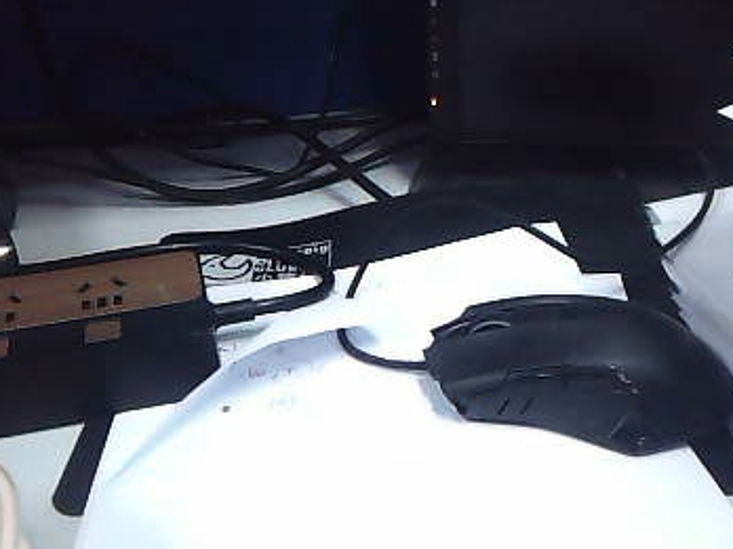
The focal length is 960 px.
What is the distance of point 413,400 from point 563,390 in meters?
0.061

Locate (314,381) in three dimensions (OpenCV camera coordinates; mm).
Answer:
(-21, 45, 396)

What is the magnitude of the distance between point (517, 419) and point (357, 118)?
0.992ft

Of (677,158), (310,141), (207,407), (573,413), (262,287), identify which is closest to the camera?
(573,413)

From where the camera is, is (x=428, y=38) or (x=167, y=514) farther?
(x=428, y=38)

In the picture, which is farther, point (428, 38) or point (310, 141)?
point (310, 141)

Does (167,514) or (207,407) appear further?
(207,407)

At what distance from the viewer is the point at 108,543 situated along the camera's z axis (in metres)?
0.323

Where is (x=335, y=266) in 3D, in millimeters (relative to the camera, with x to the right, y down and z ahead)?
(-15, -4, 475)

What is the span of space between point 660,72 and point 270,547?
0.306 meters

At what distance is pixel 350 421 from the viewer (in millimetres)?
373

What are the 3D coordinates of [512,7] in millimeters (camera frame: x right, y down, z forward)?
(71, -129, 469)

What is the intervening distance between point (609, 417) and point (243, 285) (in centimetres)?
19.6

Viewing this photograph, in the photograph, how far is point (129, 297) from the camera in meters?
0.403

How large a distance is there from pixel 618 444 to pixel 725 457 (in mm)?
39

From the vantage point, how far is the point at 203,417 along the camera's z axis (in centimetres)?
37.8

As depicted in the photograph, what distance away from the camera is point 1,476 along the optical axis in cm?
28.6

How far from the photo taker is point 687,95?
0.482 metres

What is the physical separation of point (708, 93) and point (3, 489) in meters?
0.373

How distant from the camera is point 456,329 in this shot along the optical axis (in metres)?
0.390

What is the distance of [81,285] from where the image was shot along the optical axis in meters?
0.414

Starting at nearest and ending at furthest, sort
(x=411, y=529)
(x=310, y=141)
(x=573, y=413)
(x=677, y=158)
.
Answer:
1. (x=411, y=529)
2. (x=573, y=413)
3. (x=677, y=158)
4. (x=310, y=141)

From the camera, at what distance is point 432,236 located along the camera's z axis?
0.483 metres
